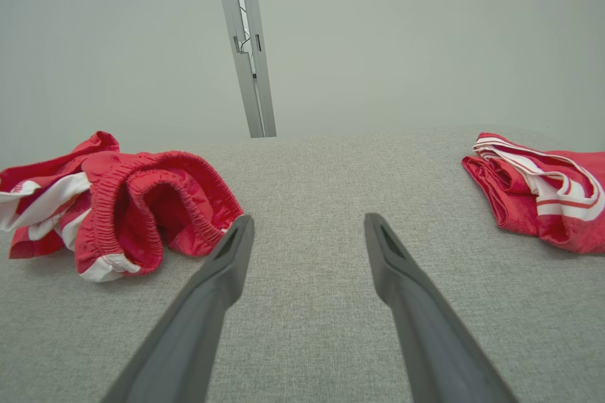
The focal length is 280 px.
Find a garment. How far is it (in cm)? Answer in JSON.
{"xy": [113, 202], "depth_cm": 19.1}
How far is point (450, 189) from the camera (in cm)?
29.0
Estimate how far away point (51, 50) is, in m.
0.68
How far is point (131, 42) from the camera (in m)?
0.67
